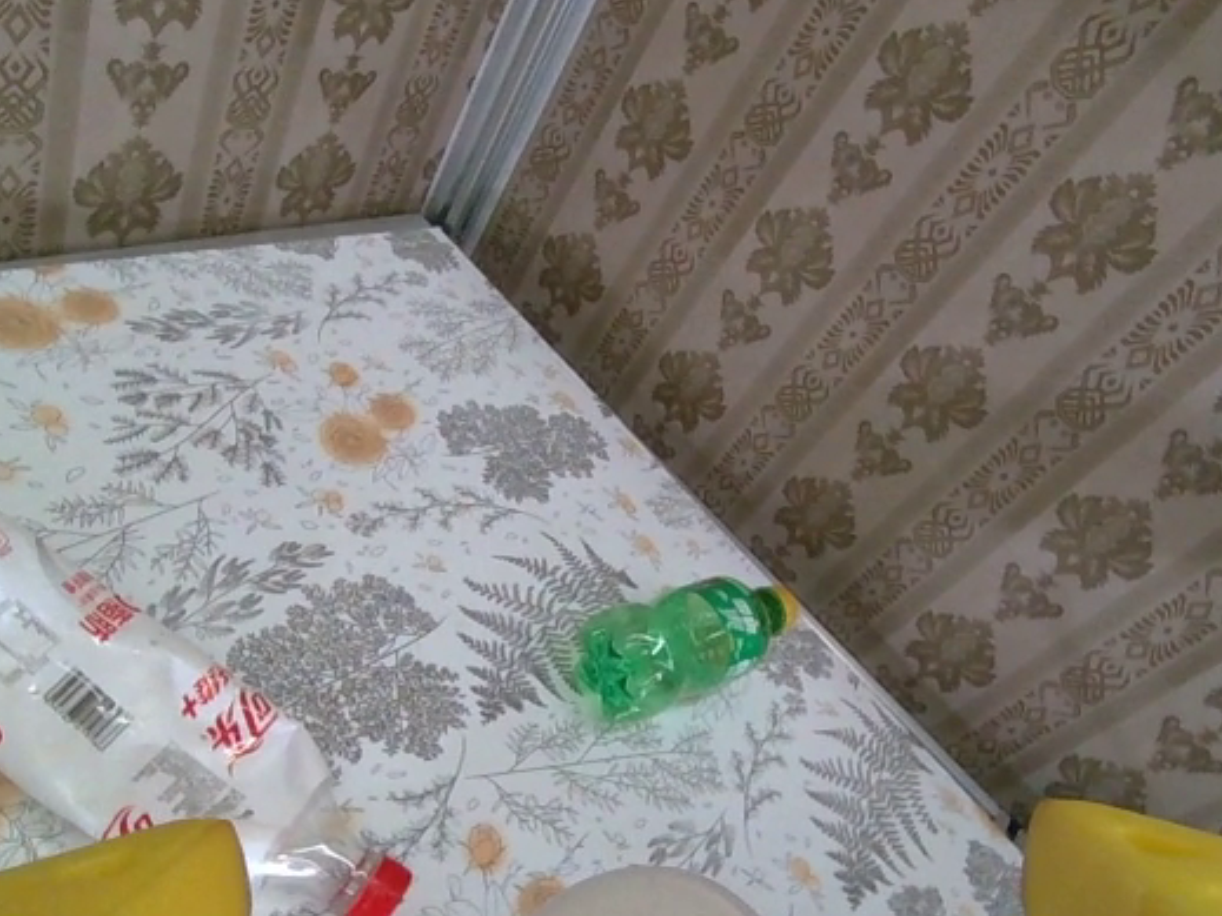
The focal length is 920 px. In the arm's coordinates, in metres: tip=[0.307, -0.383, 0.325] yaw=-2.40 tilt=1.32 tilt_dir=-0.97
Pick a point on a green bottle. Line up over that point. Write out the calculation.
Green bottle: pixel (662, 653)
Spot straight below the gripper: below the picture
Offset right in the picture ~ 0.156 m
Offset up in the picture ~ 0.263 m
Picture right, in the arm's axes = (cos(yaw), sin(yaw)) = (cos(-2.40), sin(-2.40)) = (-0.737, -0.675)
Picture up, in the arm's axes = (-sin(yaw), cos(yaw)) = (0.675, -0.737)
Move = offset right * picture right + offset up * picture up = 0.156 * (-0.737, -0.675) + 0.263 * (0.675, -0.737) = (0.063, -0.299) m
Goal = tip + move = (0.307, -0.383) + (0.063, -0.299) = (0.370, -0.682) m
Distance to move = sqrt(0.063**2 + (-0.299)**2) = 0.306 m
Lined up before moving (within 0.02 m)? 0.306 >= 0.02, so no
